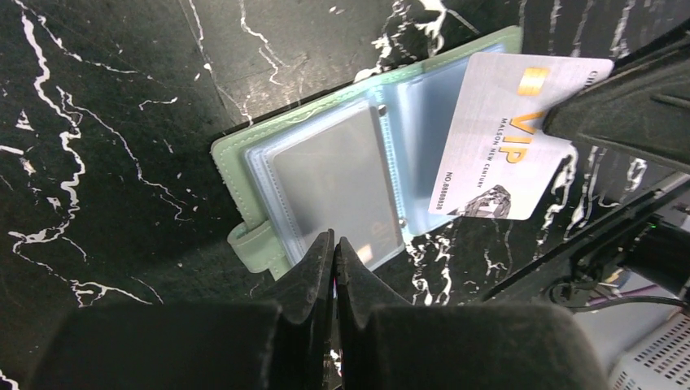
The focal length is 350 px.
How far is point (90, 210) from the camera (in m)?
0.133
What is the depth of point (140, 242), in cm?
14.7
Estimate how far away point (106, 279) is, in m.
0.148
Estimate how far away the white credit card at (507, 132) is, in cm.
16.0
